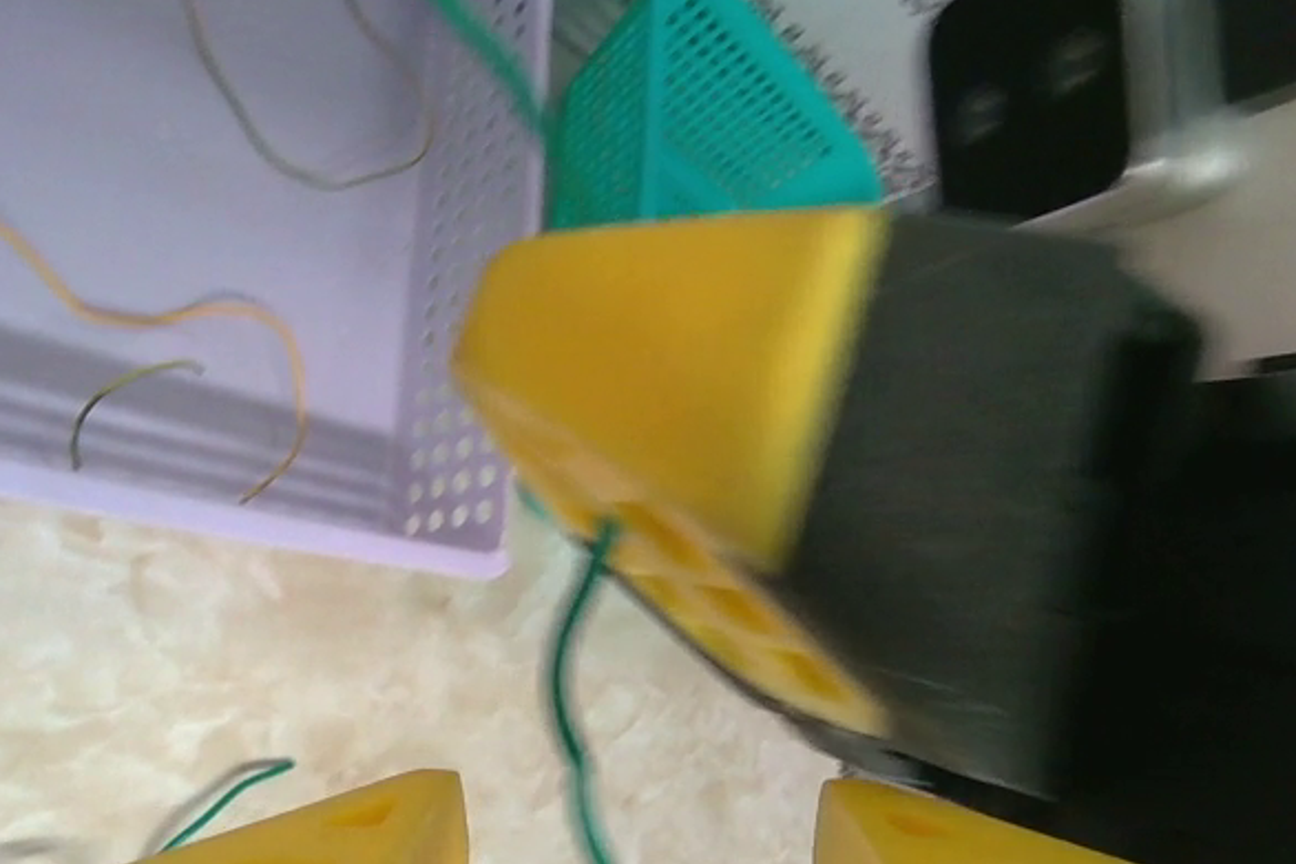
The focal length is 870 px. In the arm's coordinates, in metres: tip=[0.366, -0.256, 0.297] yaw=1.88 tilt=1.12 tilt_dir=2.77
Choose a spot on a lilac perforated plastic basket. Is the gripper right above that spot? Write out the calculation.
Lilac perforated plastic basket: at (87, 129)
Where the gripper would land: left of the image
Gap right in the image ≈ 0.000 m
Gap up in the image ≈ 0.231 m
Image right, in the arm's axes = (cos(yaw), sin(yaw)) = (cos(1.88), sin(1.88)) = (-0.304, 0.953)
Image up, in the arm's axes = (-sin(yaw), cos(yaw)) = (-0.953, -0.304)
Move = gap right × image right + gap up × image up = 0.000 × (-0.304, 0.953) + 0.231 × (-0.953, -0.304) = (-0.220, -0.070) m
Target = tip + move = (0.366, -0.256) + (-0.220, -0.070) = (0.146, -0.326) m
Length of the move = √((-0.220)² + (-0.070)²) = 0.231 m
Lined up (within 0.02 m)? 0.231 ≥ 0.02, so no
